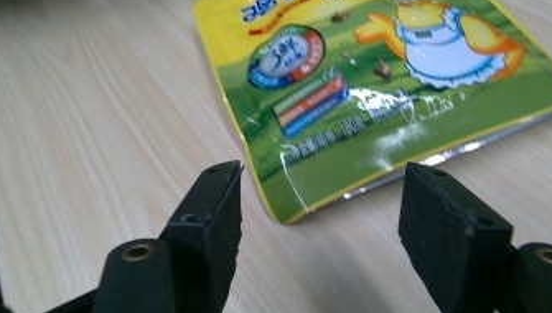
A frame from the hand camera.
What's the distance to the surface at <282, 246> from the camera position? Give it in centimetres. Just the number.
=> 14.4
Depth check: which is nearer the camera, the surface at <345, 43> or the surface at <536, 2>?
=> surface at <345, 43>
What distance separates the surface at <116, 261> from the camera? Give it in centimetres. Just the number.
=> 6.4
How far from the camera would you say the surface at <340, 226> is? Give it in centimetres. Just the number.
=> 14.4
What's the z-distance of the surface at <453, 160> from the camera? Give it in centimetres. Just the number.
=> 15.1
